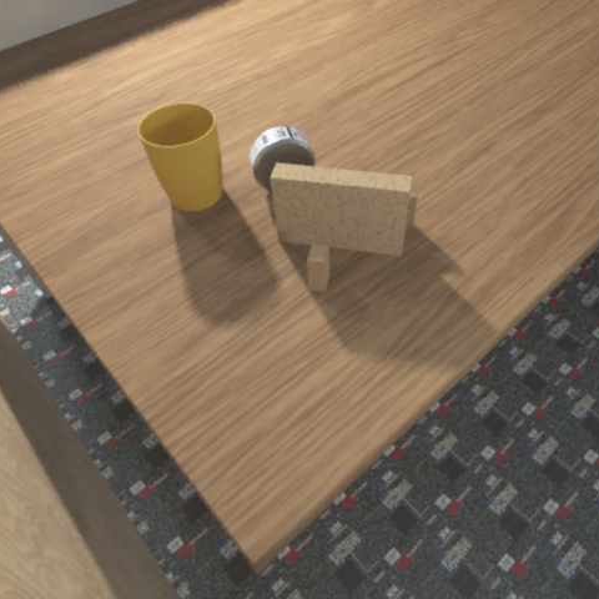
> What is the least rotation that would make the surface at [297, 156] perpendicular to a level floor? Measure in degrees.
0 degrees
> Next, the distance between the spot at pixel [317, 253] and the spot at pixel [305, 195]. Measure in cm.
7 cm
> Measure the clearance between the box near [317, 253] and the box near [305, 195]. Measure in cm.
5 cm
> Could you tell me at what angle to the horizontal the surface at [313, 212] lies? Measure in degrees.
90 degrees
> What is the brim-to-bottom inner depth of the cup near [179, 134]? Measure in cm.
11 cm
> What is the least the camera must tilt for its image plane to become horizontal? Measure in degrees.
38 degrees
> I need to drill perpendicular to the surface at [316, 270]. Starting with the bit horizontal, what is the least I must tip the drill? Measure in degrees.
0 degrees
